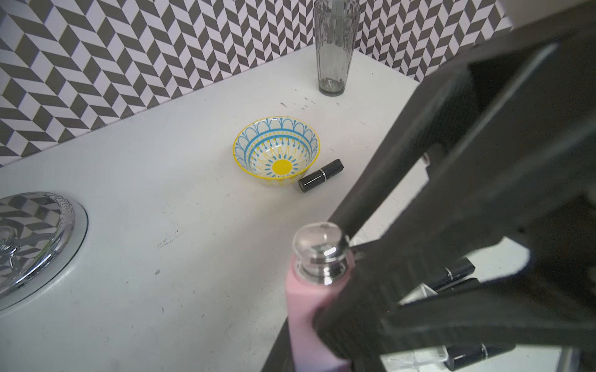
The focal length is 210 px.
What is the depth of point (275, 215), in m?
0.299
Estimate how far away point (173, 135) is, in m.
0.374
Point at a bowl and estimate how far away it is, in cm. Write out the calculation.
Pixel: (278, 143)
Opposite edges: (257, 178), (294, 118)
Apparent size = √((294 − 257)² + (178 − 118)²) = 70 px
Physical size ≈ 10.6 cm
Distance from the camera = focal length × physical size / apparent size = 210 × 10.6 / 70 = 31.8 cm
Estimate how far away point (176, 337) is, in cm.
21.9
